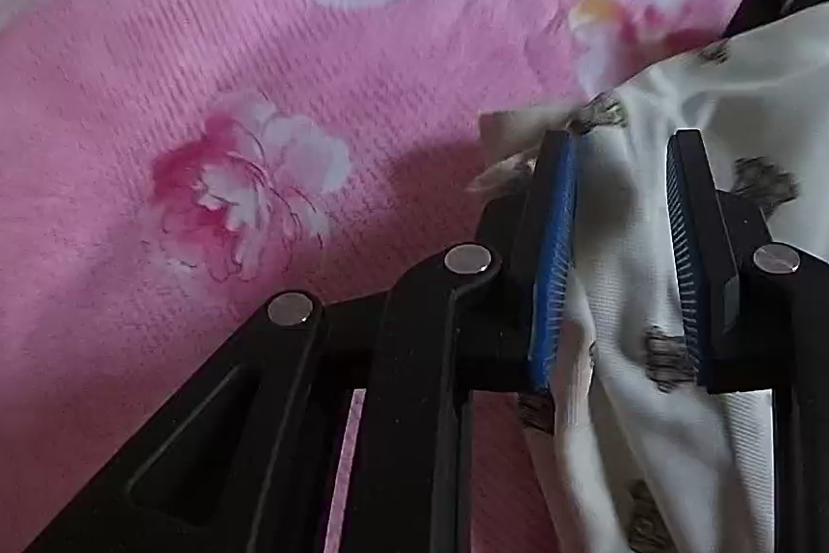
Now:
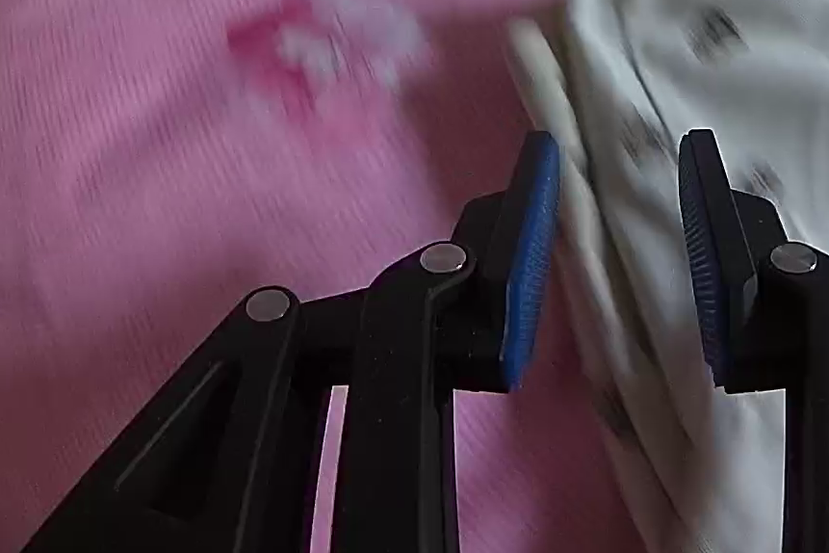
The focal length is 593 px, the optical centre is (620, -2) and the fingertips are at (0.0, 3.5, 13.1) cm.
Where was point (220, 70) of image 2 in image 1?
[145, 217]
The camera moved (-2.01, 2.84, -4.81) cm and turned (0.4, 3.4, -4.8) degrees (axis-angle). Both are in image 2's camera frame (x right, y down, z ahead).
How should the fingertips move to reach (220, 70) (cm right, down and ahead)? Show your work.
Match in image 1: (145, 217)
Lens distortion: too large to triangulate
Depth ≈ 16.2 cm
Right of the camera ≈ -13.2 cm
Down from the camera ≈ 2.4 cm
From the fingertips = (right, down, depth) - fingertips = (-13.2, 2.4, 16.2) - (0.0, 3.5, 13.1) = (-13.2, -1.1, 3.1) cm
Between the fingers? no
